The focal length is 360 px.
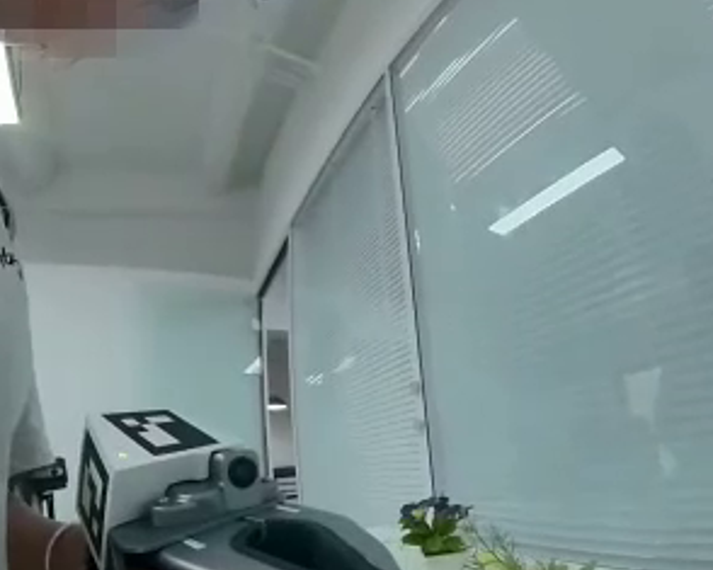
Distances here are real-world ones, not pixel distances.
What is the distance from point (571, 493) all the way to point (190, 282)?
2.882 metres

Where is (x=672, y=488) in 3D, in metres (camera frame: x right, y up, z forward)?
(0.424, -0.243, 0.323)

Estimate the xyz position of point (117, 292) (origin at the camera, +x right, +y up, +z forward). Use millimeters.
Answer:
(-1722, 39, 2567)

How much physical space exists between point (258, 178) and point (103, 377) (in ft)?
6.674

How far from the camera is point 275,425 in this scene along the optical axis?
2.459 metres

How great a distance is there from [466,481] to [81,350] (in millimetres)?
2692

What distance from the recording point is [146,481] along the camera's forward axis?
0.154m

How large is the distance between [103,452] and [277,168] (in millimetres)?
2805

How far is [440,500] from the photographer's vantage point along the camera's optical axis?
440 mm

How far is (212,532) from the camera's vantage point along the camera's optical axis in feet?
0.490

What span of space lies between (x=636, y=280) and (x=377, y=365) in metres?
0.763

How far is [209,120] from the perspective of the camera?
270.2 cm

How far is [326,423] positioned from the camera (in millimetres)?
1389

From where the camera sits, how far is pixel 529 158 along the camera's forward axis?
703 mm

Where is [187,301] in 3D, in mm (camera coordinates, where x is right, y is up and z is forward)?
(-1254, -78, 2743)

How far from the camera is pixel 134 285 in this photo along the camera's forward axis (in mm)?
2639

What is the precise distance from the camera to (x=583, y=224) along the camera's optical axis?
1.856ft

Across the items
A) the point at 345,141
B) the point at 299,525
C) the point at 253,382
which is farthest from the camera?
the point at 253,382

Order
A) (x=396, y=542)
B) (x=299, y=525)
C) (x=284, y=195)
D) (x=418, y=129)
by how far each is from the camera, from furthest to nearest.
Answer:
(x=284, y=195) → (x=418, y=129) → (x=396, y=542) → (x=299, y=525)

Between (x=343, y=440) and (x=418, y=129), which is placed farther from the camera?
(x=343, y=440)

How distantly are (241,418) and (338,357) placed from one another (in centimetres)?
151.9

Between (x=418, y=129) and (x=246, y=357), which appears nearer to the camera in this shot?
(x=418, y=129)

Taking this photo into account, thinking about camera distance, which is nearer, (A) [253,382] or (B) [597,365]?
(B) [597,365]
